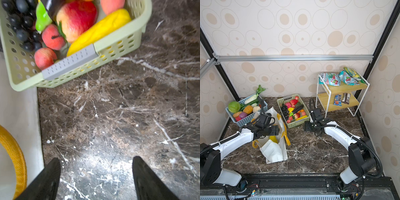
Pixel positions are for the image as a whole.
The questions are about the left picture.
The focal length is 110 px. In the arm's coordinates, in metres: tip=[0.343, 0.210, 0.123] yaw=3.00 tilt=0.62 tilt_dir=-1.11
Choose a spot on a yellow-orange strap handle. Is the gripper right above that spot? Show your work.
Yellow-orange strap handle: at (6, 138)
Where the gripper would land: (119, 131)
Offset right in the image ≈ -0.145 m
Offset up in the image ≈ -0.001 m
Image right, in the arm's axes = (cos(yaw), sin(yaw)) = (cos(3.00), sin(3.00)) = (-0.990, 0.141)
Image up, in the arm's axes = (-sin(yaw), cos(yaw)) = (-0.141, -0.990)
Move = offset right × image right + offset up × image up = -0.145 × (-0.990, 0.141) + (-0.001) × (-0.141, -0.990) = (0.144, -0.019) m
New position = tip + move = (0.343, 0.210) + (0.144, -0.019) = (0.487, 0.191) m
Length of the move = √(0.144² + (-0.019)²) = 0.145 m
Lined up (within 0.02 m)? 0.145 ≥ 0.02, so no
